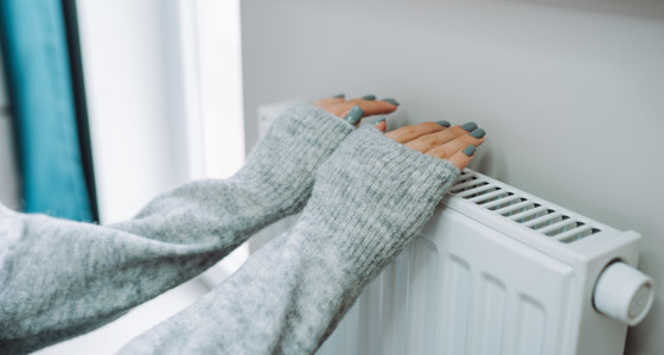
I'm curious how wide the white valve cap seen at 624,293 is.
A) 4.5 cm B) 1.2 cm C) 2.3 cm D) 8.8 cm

A)

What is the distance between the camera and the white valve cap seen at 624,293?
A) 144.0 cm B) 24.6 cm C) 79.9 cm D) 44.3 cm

C)

